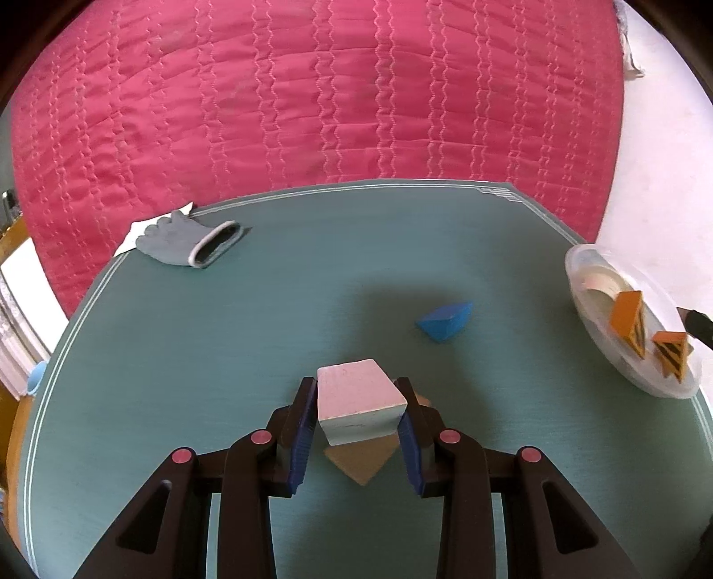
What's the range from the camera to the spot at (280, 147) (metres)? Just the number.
0.394
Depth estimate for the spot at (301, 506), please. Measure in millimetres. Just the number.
115
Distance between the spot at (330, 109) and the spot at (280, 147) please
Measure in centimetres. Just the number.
10.7
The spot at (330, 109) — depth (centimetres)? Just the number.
36.8
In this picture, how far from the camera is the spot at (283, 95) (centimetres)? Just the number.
33.4
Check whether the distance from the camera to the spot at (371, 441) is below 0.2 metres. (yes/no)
Yes
